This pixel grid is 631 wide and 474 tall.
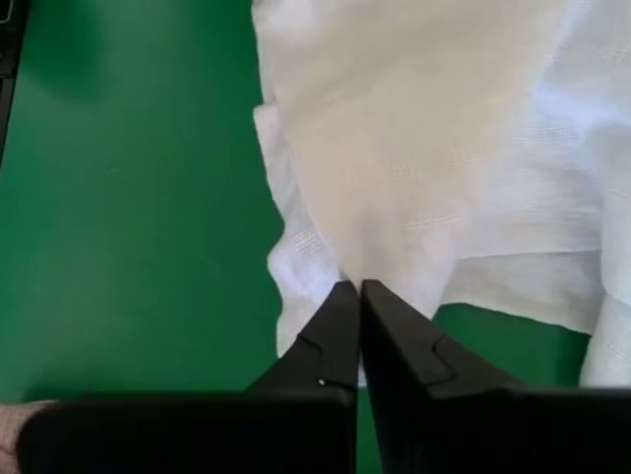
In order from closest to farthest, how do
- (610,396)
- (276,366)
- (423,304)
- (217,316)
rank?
(610,396) → (276,366) → (423,304) → (217,316)

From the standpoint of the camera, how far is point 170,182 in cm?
20.2

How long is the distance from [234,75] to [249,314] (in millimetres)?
112

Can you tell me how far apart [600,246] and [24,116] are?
0.273 m

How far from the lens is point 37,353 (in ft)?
0.677

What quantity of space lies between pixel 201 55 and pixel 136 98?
0.129 ft

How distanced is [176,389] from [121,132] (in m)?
0.126

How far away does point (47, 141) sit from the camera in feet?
0.713

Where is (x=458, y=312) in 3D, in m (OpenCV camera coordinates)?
(0.057, 0.030, 0.171)

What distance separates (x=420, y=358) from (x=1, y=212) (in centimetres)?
23.7

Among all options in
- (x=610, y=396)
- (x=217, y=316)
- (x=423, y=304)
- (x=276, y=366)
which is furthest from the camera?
(x=217, y=316)

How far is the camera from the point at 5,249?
8.50 inches

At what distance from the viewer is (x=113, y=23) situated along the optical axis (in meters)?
0.218

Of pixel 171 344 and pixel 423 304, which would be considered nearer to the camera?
pixel 423 304

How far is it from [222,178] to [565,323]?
0.153m

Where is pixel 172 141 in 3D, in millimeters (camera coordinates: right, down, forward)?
(-69, -46, 204)

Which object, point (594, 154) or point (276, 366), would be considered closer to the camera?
point (276, 366)

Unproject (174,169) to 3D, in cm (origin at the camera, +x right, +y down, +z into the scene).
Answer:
(-6.7, -3.2, 20.3)

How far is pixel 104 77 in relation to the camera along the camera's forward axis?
21.6cm

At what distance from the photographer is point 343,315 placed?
83mm

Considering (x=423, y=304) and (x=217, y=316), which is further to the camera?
(x=217, y=316)

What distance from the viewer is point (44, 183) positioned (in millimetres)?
215

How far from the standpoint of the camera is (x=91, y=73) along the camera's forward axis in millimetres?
218
